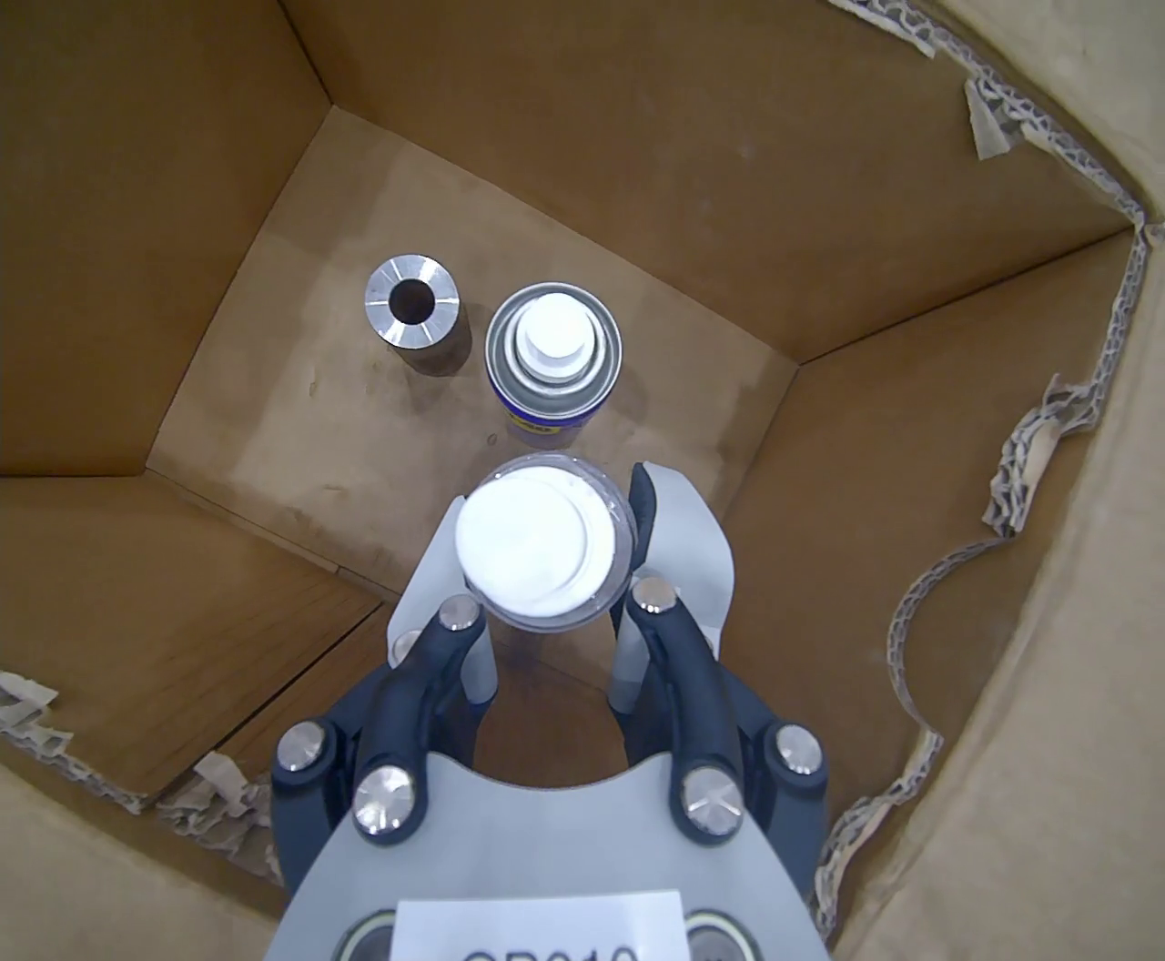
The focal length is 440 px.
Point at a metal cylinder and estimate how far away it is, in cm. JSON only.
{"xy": [414, 313], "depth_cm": 19.2}
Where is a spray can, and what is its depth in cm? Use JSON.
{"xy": [554, 364], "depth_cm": 12.5}
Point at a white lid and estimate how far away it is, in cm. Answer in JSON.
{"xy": [537, 547], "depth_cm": 8.0}
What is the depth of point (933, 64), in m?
0.09
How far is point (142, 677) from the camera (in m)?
0.12
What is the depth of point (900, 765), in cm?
10.3
